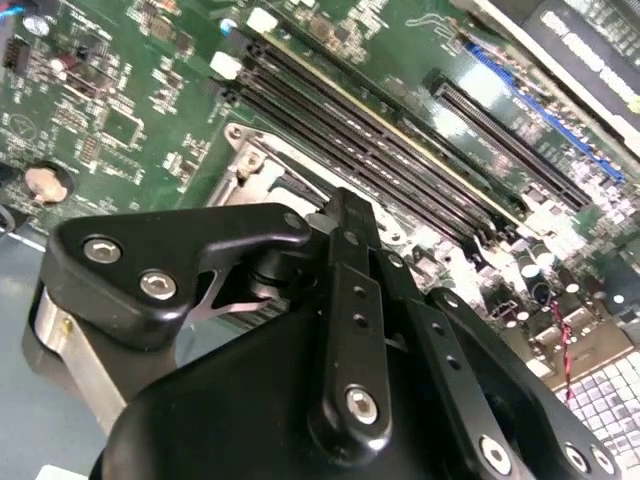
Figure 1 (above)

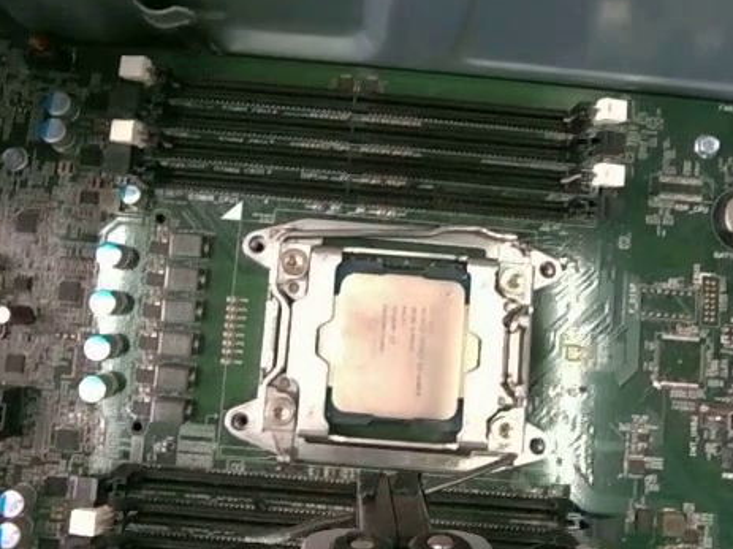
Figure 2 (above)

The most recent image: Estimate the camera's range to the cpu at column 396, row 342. 19.3 cm
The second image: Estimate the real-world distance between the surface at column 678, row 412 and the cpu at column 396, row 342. 9.5 cm
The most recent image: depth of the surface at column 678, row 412 20.4 cm
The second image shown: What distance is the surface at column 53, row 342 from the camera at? 19.5 cm
